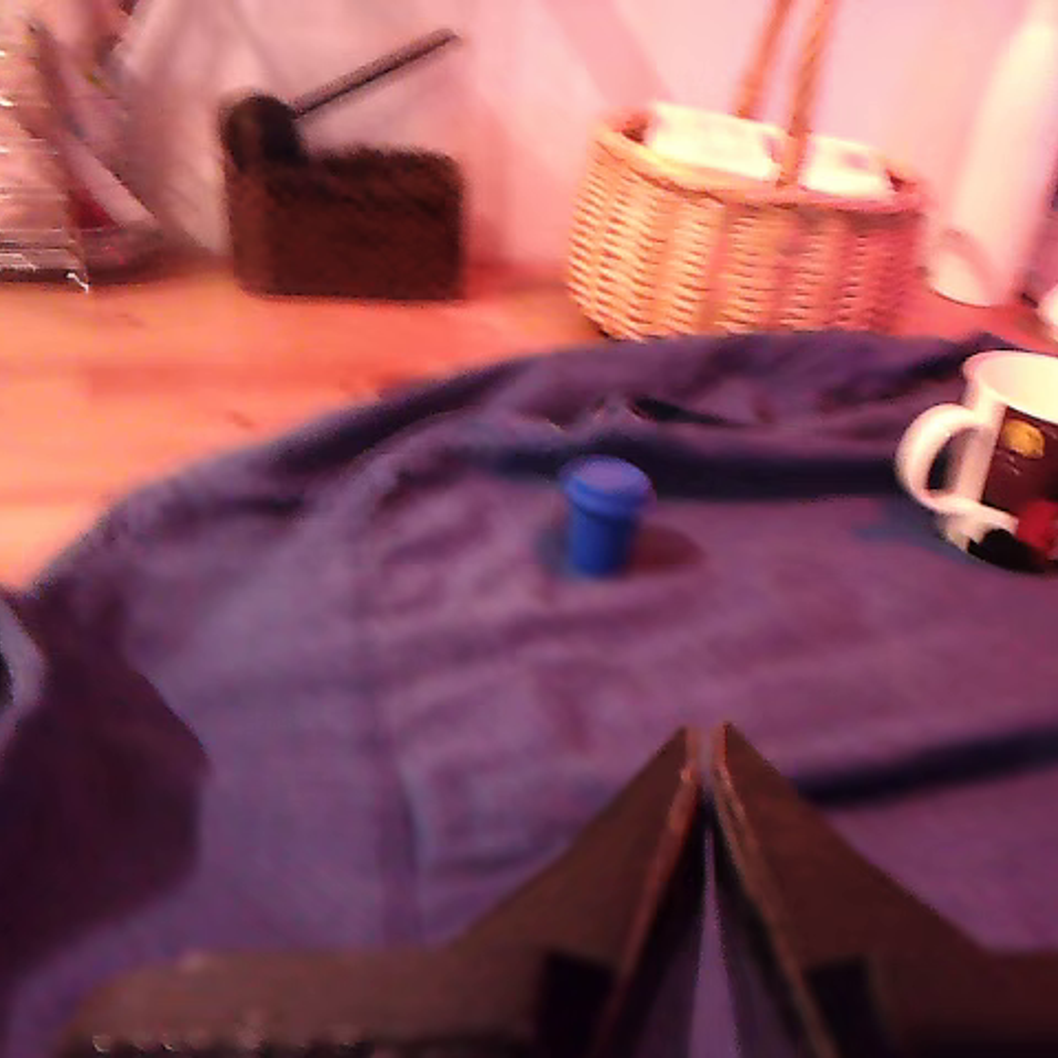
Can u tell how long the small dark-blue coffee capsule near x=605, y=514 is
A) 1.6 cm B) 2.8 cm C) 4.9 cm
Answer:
C)
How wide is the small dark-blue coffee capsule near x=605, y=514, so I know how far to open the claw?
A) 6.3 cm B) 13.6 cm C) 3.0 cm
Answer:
C)
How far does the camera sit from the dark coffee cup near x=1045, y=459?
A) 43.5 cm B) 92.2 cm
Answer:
A)
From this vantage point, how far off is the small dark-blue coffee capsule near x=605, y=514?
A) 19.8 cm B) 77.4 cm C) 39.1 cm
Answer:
C)
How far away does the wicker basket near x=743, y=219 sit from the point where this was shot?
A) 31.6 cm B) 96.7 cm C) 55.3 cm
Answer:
C)
